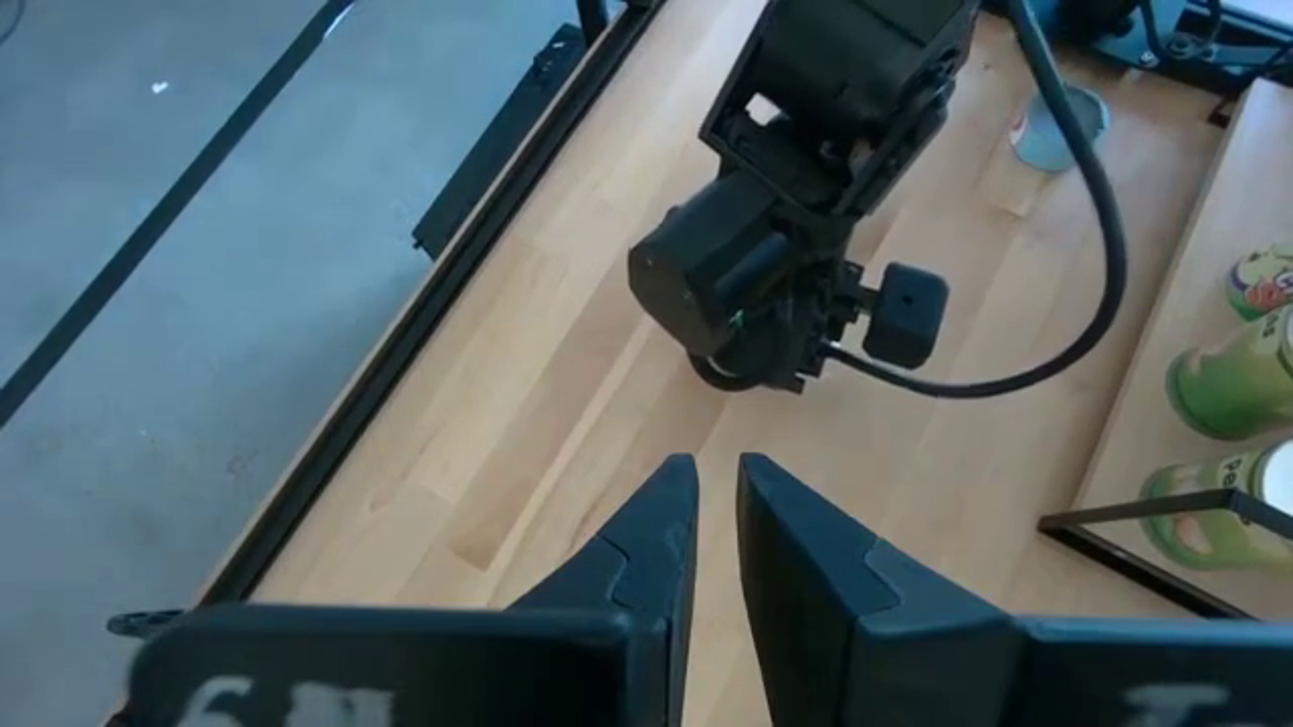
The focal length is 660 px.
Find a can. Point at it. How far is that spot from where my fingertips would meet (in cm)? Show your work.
Where the fingertips would meet: at (713, 484), depth ≈ 11.0 cm
Can: at (1227, 376), depth ≈ 39.7 cm
Forward = object depth - fingertip depth = 39.7 - 11.0 = 28.7 cm
Right of the fingertips ≈ 34.3 cm
Down from the fingertips ≈ -1.5 cm
Distance = √(forward² + right² + down²) = √(28.7² + 34.3² + (-1.5)²) = 44.7 cm
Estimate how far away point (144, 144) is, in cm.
161.2
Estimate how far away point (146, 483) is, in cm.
135.0
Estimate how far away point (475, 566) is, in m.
0.48
